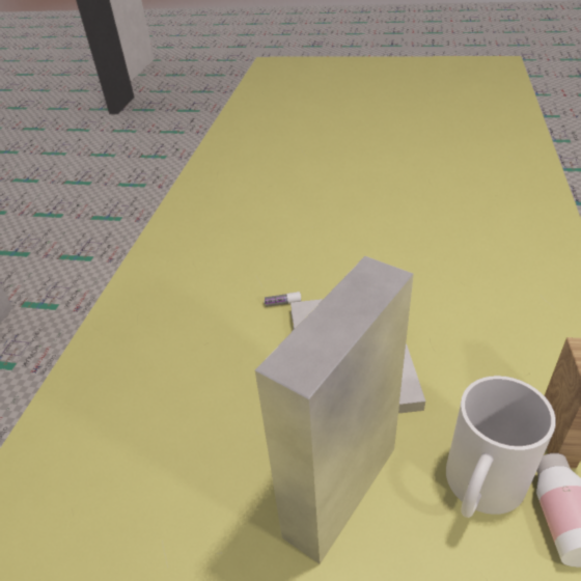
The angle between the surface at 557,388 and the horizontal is 90°.
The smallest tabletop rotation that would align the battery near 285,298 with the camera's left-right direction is 8°.
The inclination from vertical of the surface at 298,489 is 0°.
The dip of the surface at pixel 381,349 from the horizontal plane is 90°.
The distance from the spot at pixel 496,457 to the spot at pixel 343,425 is 15 centimeters.
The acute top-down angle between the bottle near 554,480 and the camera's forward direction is 3°.
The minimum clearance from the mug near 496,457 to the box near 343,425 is 5 centimeters.
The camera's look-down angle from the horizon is 41°.
